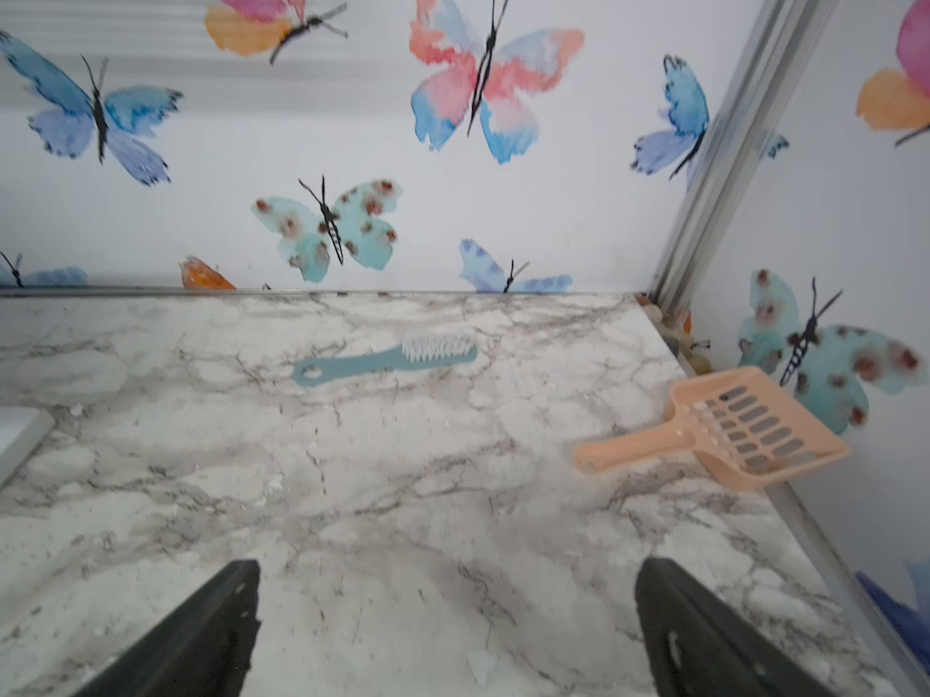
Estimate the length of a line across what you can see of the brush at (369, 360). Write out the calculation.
Real size ≈ 16.8 cm
Edges: (293, 372), (477, 344)
Apparent size = √((477 - 293)² + (372 - 344)²) = 186 px
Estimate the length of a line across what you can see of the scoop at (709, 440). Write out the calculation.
Real size ≈ 8.0 cm
Edges: (695, 377), (718, 482)
Apparent size = √((718 - 695)² + (482 - 377)²) = 107 px
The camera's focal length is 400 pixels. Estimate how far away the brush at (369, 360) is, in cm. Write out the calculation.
Depth = focal length × real size / apparent size = 400 × 16.8 / 186 = 36.1 cm
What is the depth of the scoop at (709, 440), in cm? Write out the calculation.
Depth = focal length × real size / apparent size = 400 × 8.0 / 107 = 29.9 cm
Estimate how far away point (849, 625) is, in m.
0.227
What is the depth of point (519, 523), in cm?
26.2
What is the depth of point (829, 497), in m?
0.310
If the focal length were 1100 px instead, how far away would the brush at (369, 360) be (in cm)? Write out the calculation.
Depth = focal length × real size / apparent size = 1100 × 16.8 / 186 = 99.4 cm
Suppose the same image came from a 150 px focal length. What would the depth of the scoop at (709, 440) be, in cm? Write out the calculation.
Depth = focal length × real size / apparent size = 150 × 8.0 / 107 = 11.2 cm
